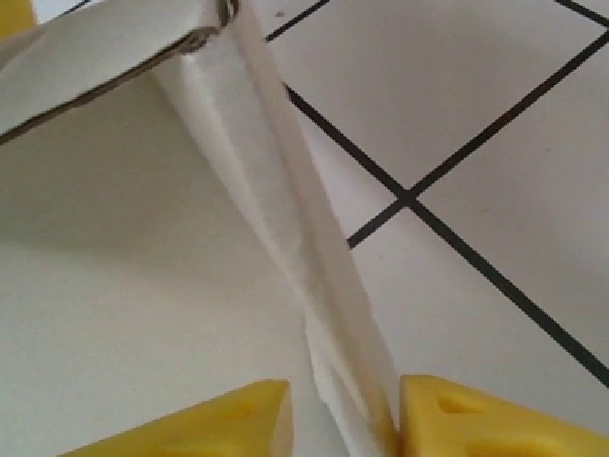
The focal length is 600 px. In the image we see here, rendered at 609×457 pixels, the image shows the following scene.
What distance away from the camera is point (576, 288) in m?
0.16

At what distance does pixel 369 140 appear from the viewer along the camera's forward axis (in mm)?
206

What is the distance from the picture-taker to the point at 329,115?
21.7 cm

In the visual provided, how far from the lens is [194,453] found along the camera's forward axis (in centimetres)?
7.3

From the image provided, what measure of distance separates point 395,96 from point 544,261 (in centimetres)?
8.0

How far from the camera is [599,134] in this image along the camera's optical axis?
18.4 centimetres

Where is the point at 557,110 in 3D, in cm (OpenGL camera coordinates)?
(8.4, 3.9, -19.2)

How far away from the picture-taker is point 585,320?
0.16 metres

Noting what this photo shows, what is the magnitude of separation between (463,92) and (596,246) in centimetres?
7.1

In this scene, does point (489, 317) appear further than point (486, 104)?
No

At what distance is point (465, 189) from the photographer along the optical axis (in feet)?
0.61

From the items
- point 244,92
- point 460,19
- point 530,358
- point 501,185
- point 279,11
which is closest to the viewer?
point 244,92

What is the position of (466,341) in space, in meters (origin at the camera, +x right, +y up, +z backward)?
(0.044, -0.031, -0.163)

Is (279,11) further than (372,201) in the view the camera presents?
Yes

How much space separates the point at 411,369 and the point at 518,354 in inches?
1.11

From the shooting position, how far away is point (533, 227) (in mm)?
175

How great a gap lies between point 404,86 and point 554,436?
16.3 cm

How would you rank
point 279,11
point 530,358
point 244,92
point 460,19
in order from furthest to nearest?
point 279,11 → point 460,19 → point 530,358 → point 244,92

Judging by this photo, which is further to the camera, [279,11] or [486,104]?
[279,11]

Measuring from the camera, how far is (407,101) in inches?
8.29

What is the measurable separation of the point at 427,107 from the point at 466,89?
0.051 feet

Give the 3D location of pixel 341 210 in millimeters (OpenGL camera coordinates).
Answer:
(12, 6, -194)

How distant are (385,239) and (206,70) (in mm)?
135
